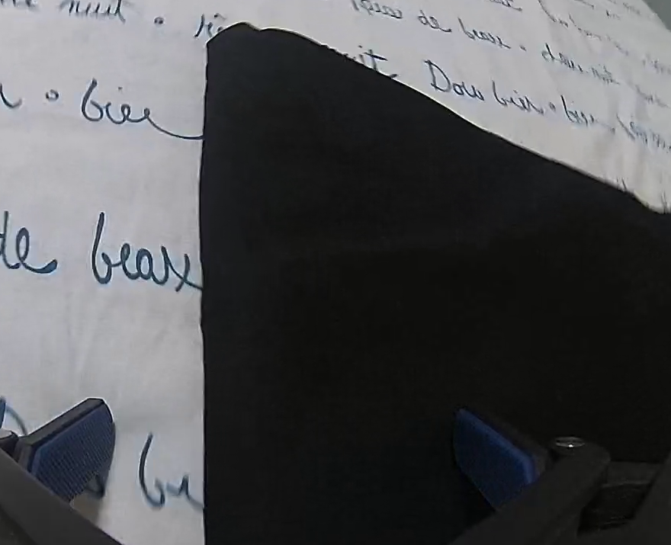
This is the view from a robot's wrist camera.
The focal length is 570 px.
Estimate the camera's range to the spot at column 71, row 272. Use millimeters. about 160 mm
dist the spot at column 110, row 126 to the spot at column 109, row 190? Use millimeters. about 31 mm
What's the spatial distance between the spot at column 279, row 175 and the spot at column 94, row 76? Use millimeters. about 89 mm
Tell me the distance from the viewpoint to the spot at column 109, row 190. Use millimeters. about 181 mm
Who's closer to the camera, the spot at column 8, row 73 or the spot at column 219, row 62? the spot at column 8, row 73
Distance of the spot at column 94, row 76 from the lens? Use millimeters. about 205 mm
